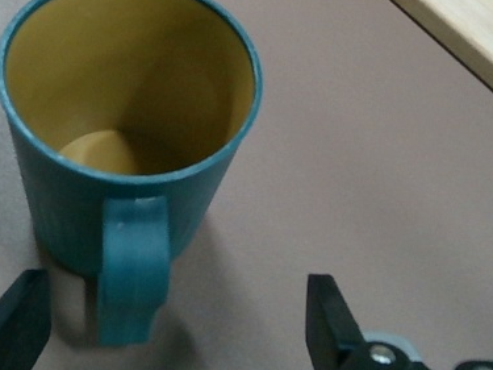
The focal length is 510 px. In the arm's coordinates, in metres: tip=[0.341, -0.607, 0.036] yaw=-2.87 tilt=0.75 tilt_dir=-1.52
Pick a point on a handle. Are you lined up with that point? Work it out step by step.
Handle: at (134, 240)
Spot straight below the gripper: (161, 341)
Offset right in the picture ≈ -0.017 m
Offset up in the picture ≈ 0.007 m
Picture right, in the arm's axes = (cos(yaw), sin(yaw)) = (cos(-2.87), sin(-2.87)) = (-0.963, -0.268)
Picture up, in the arm's axes = (-sin(yaw), cos(yaw)) = (0.268, -0.963)
Move = offset right · picture right + offset up · picture up = -0.017 · (-0.963, -0.268) + 0.007 · (0.268, -0.963) = (0.018, -0.002) m
Goal = tip + move = (0.341, -0.607) + (0.018, -0.002) = (0.359, -0.609) m
Distance to move = √(0.018² + (-0.002)²) = 0.018 m
Lined up (within 0.02 m)? 0.018 < 0.02, so yes
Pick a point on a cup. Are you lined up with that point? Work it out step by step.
Cup: at (129, 78)
Spot straight below the gripper: (161, 341)
Offset right in the picture ≈ -0.023 m
Offset up in the picture ≈ 0.099 m
Picture right, in the arm's axes = (cos(yaw), sin(yaw)) = (cos(-2.87), sin(-2.87)) = (-0.963, -0.268)
Picture up, in the arm's axes = (-sin(yaw), cos(yaw)) = (0.268, -0.963)
Move = offset right · picture right + offset up · picture up = -0.023 · (-0.963, -0.268) + 0.099 · (0.268, -0.963) = (0.049, -0.089) m
Goal = tip + move = (0.341, -0.607) + (0.049, -0.089) = (0.390, -0.696) m
Distance to move = √(0.049² + (-0.089)²) = 0.102 m
Lined up (within 0.02 m)? 0.102 ≥ 0.02, so no
